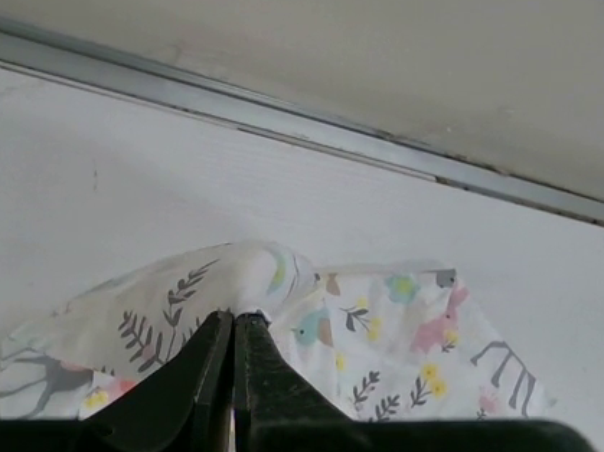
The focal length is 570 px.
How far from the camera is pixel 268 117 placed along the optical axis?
1.512ft

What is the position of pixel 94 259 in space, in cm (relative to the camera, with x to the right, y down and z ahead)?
(-13.8, 2.2, 36.3)

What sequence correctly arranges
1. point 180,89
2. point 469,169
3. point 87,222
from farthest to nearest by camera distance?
point 469,169, point 180,89, point 87,222

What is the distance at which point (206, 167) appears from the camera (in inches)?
16.58

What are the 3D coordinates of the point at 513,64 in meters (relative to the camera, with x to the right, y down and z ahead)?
(0.154, -0.118, 0.432)

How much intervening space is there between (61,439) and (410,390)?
1.397ft

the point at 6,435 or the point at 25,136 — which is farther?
the point at 25,136

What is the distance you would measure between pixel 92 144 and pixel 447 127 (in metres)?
0.301

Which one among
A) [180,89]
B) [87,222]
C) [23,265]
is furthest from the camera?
[180,89]

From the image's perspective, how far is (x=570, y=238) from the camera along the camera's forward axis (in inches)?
22.29

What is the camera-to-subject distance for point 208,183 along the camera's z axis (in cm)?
41.8

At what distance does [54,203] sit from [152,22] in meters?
0.145

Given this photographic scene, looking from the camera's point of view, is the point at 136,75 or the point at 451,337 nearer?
the point at 136,75

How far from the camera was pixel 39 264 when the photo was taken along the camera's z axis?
1.140 ft

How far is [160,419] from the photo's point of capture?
7.5cm

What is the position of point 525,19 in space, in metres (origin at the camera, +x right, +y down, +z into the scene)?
(0.146, -0.135, 0.390)

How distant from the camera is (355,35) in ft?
1.335

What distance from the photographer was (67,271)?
1.160 ft

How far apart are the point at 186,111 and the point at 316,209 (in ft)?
0.412

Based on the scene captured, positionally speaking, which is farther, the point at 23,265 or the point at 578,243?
the point at 578,243

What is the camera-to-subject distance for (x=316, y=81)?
45.8 cm

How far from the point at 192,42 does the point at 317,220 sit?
0.163 metres

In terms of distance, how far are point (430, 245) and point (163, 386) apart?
0.420 metres
